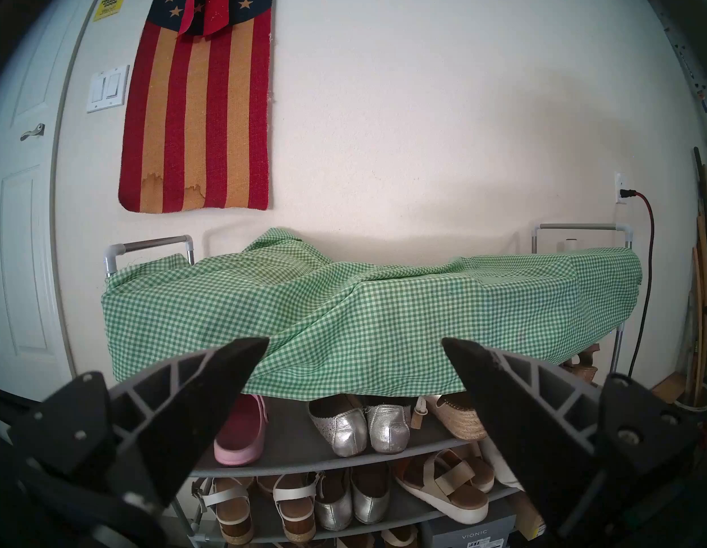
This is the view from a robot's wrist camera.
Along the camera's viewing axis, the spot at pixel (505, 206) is 71.0 centimeters out.
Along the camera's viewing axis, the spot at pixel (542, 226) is 64.9 centimeters out.
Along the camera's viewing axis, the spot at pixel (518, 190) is 71.0 centimeters out.
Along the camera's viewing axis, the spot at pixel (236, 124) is 58.4 centimeters out.
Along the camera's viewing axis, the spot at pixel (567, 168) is 72.8 centimeters out.
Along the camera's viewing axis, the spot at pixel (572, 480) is 4.8 centimeters out.
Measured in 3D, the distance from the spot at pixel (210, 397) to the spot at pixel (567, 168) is 100.4 centimeters.
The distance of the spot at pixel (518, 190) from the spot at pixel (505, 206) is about 6.2 centimeters.
